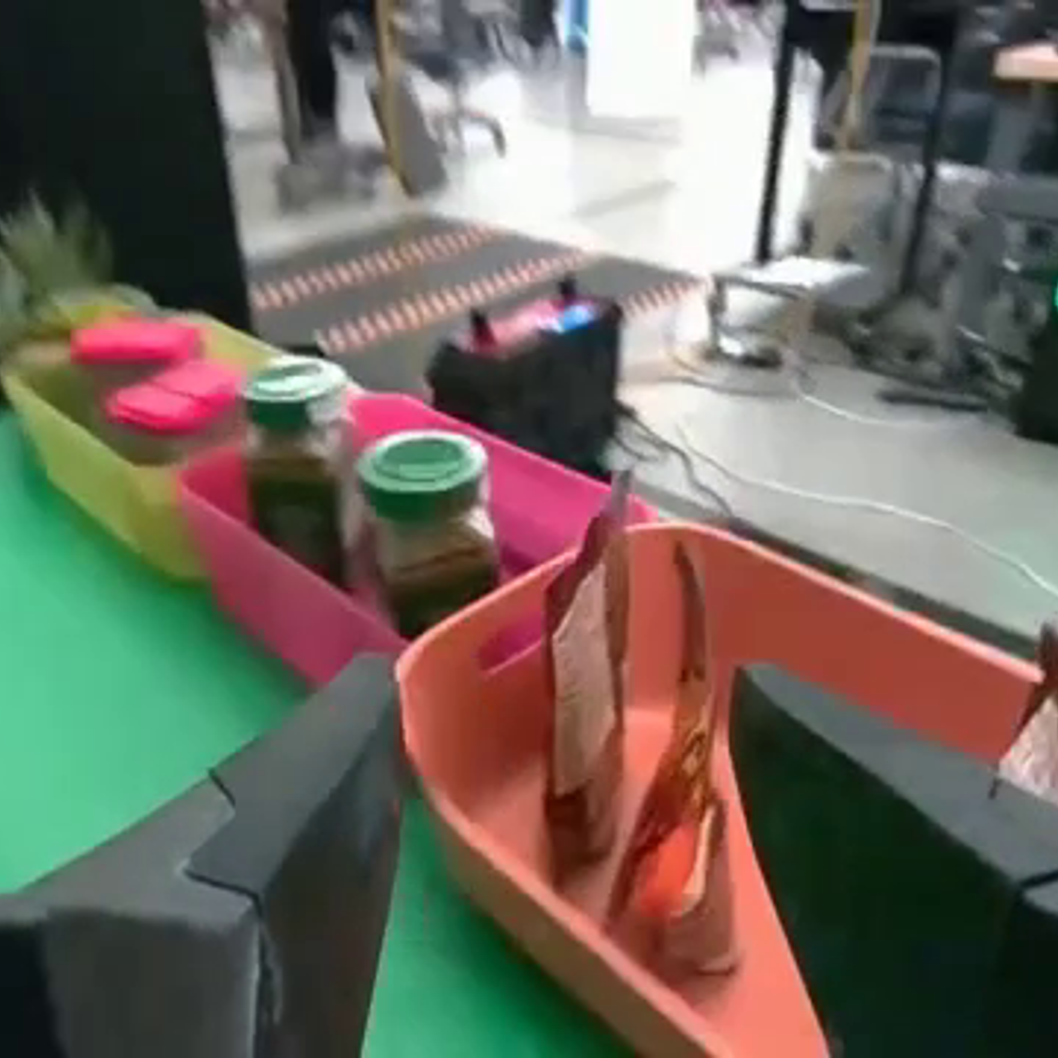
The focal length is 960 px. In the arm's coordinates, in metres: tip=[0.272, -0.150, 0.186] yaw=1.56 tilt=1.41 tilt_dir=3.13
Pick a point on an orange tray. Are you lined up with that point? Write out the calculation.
Orange tray: pixel (856, 662)
Where the gripper would land if lowered vertically: below the picture
Offset right in the picture ≈ 0.109 m
Offset up in the picture ≈ 0.167 m
Picture right, in the arm's axes = (cos(yaw), sin(yaw)) = (cos(1.56), sin(1.56)) = (0.011, 1.000)
Picture up, in the arm's axes = (-sin(yaw), cos(yaw)) = (-1.000, 0.011)
Move = offset right × picture right + offset up × picture up = 0.109 × (0.011, 1.000) + 0.167 × (-1.000, 0.011) = (-0.166, 0.111) m
Target = tip + move = (0.272, -0.150) + (-0.166, 0.111) = (0.106, -0.039) m
Distance to move = √((-0.166)² + 0.111²) = 0.200 m
Lined up (within 0.02 m)? 0.200 ≥ 0.02, so no
